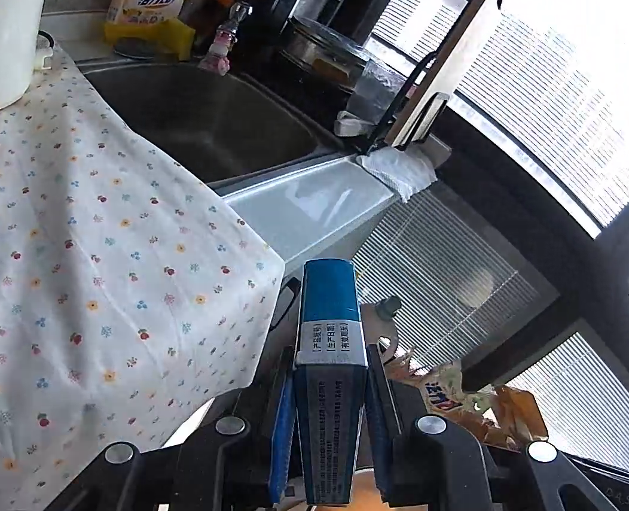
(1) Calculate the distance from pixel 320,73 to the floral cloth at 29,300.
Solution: 0.535 metres
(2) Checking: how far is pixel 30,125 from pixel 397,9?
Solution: 0.765 metres
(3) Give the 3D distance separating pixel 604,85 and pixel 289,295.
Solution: 0.738 metres
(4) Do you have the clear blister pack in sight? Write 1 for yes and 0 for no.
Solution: 0
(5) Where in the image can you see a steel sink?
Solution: 208,120
